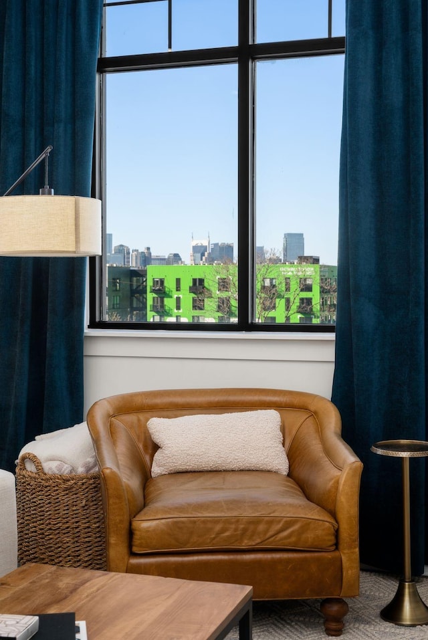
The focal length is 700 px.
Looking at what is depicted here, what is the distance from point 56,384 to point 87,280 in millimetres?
593

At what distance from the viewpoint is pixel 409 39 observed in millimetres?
3049

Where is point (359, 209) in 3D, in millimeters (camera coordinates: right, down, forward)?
(651, -494, 3137)

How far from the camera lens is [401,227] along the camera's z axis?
310cm

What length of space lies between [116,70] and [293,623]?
2.80 m

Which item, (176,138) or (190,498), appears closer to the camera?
(190,498)

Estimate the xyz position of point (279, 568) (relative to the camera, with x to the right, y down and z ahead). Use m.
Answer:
(0.22, 0.85, 2.39)

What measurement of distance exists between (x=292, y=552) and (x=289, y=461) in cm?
60

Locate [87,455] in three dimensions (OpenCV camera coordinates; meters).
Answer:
(-0.53, 0.57, 2.95)

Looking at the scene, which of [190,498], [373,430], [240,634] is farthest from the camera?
[373,430]

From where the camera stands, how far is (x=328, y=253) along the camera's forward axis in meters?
3.50

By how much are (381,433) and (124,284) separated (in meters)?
1.55

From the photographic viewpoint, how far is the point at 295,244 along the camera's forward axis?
354cm

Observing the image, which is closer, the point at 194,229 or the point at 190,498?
the point at 190,498

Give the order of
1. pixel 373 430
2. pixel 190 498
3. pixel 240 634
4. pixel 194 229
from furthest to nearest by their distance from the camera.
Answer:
pixel 194 229
pixel 373 430
pixel 190 498
pixel 240 634

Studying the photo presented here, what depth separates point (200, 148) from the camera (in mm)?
3652

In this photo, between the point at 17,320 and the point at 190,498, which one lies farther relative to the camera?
the point at 17,320

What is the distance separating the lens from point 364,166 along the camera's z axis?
313 cm

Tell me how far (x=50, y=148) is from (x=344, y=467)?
172 cm

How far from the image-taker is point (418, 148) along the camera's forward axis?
9.93 ft

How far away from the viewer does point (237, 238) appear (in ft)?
11.8

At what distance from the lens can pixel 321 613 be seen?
8.70 feet

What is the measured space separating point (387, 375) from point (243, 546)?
111cm
